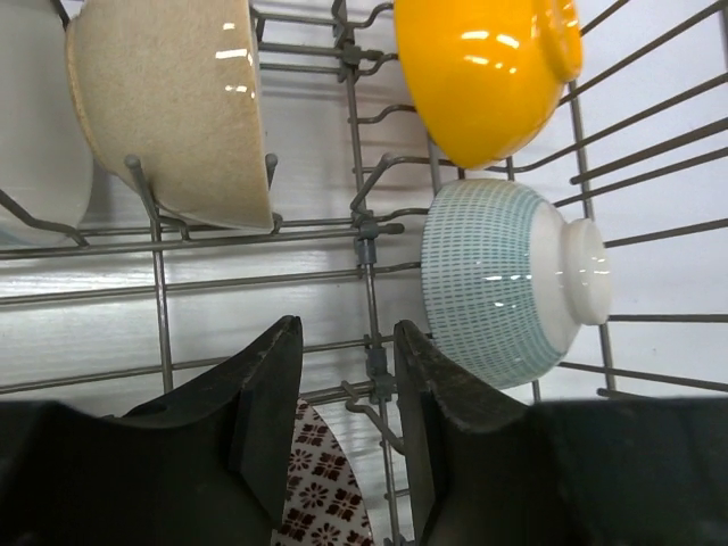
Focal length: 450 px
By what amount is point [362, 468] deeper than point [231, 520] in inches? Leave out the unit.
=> 7.8
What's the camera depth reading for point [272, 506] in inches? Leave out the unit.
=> 4.0
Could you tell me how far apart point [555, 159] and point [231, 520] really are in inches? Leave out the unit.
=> 13.3
